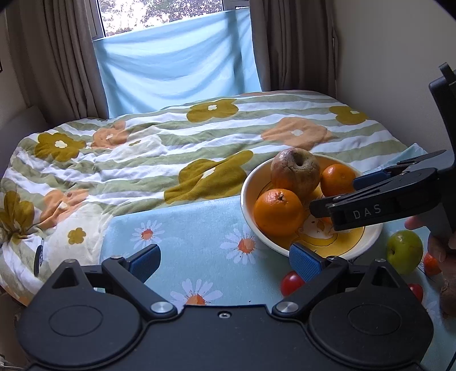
- Measured against the green apple, does the orange-red fruit at [278, 210] sit left or right in the frame?
[A] left [B] right
- A
- The white bowl at [258, 178] is where the green apple needs to go. Does it have to move closer to the camera or farther from the camera?
[A] farther [B] closer
- A
- Does the light blue daisy cloth at [214, 260] appear to the left or to the right of the green apple in the frame?
[A] left [B] right
- A
